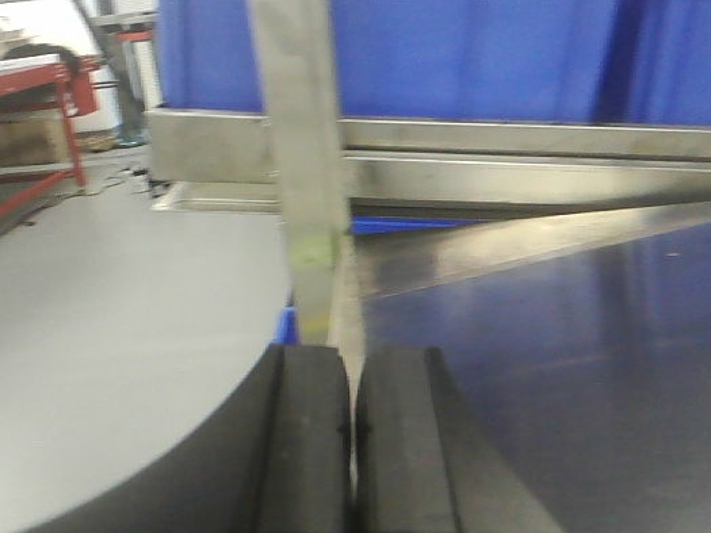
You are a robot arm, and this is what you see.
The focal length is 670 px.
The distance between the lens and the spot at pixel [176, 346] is 77.1 in.
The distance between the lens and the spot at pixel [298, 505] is 3.2 in.
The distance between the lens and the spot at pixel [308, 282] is 25.7 in.
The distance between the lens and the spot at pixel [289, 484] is 3.3 in.
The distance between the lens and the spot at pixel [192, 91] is 26.6 in.
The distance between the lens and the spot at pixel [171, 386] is 69.3 in.
